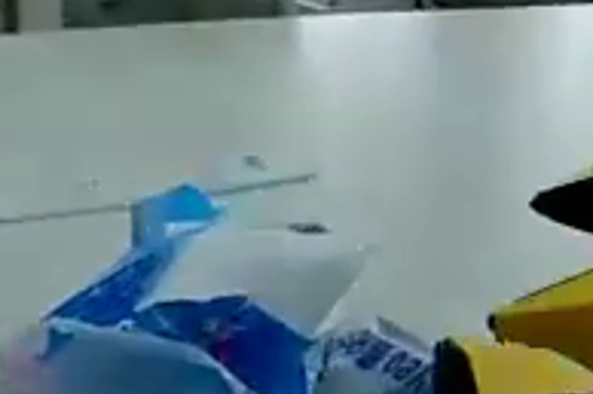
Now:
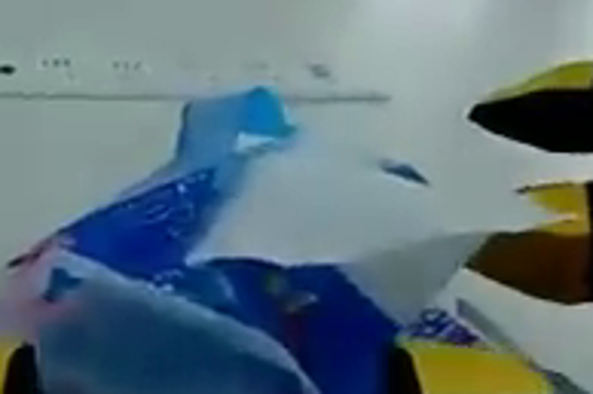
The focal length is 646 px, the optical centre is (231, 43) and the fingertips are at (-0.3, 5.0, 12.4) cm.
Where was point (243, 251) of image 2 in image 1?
[174, 297]
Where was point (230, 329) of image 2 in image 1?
[171, 348]
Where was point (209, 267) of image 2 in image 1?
[150, 309]
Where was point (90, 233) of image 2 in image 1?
[74, 308]
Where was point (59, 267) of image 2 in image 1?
[52, 328]
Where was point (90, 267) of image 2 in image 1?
[72, 324]
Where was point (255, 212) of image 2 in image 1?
[185, 272]
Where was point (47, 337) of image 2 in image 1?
[50, 381]
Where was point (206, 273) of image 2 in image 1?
[149, 314]
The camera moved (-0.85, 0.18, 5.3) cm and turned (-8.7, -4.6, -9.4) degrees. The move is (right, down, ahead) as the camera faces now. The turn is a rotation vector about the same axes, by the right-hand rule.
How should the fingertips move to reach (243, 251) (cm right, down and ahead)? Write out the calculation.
Match in image 1: (174, 297)
Lens distortion: too large to triangulate
Depth ≈ 13.4 cm
Right of the camera ≈ 0.3 cm
Down from the camera ≈ 4.5 cm
From the fingertips = (right, down, depth) - fingertips = (0.3, 4.5, 13.4) - (-0.3, 5.0, 12.4) = (0.6, -0.5, 1.0) cm
Between the fingers? maybe
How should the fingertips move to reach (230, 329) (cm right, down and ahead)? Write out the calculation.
Match in image 1: (171, 348)
Lens distortion: too large to triangulate
Depth ≈ 12.1 cm
Right of the camera ≈ 0.0 cm
Down from the camera ≈ 5.7 cm
From the fingertips = (right, down, depth) - fingertips = (0.0, 5.7, 12.1) - (-0.3, 5.0, 12.4) = (0.3, 0.7, -0.3) cm
Between the fingers? yes
